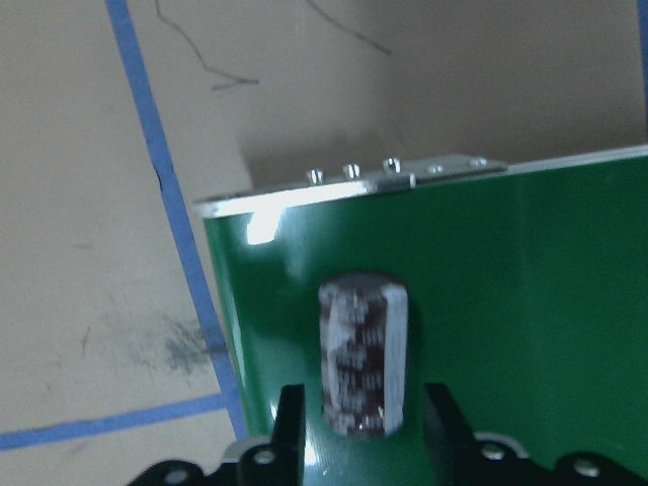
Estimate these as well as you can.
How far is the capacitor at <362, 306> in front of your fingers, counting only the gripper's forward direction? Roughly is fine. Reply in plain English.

In the pointing direction, the distance still to close between the jaws and the capacitor at <362, 306> is 13 mm.

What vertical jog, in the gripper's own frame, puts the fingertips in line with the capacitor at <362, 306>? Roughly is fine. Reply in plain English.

To line the gripper up with the capacitor at <362, 306> in its own frame, it must move 34 mm up.

